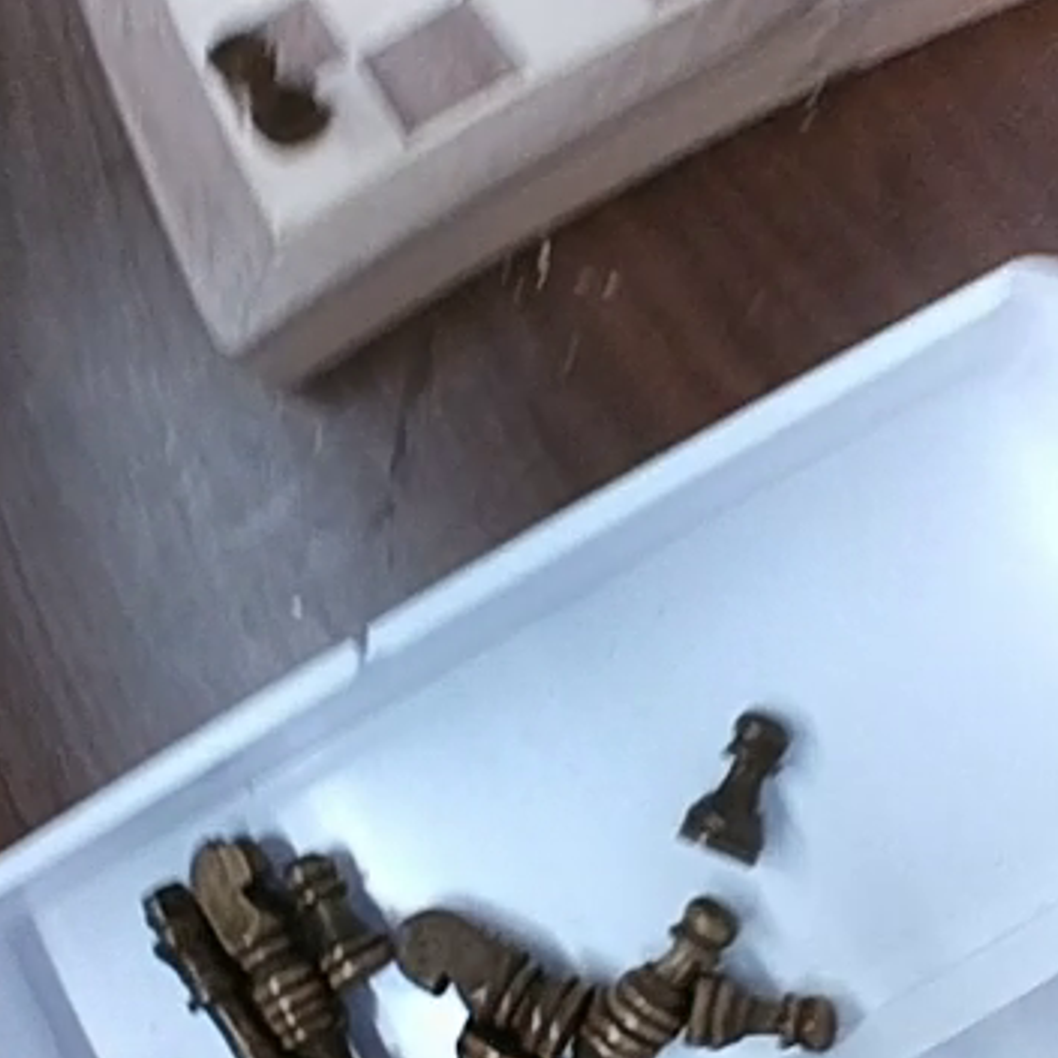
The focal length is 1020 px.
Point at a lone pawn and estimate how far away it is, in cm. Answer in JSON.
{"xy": [737, 785], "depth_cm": 18.1}
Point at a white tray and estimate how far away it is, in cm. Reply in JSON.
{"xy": [1002, 605], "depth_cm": 18.7}
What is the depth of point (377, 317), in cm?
20.6
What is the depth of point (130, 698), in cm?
21.2
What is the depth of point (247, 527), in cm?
21.3
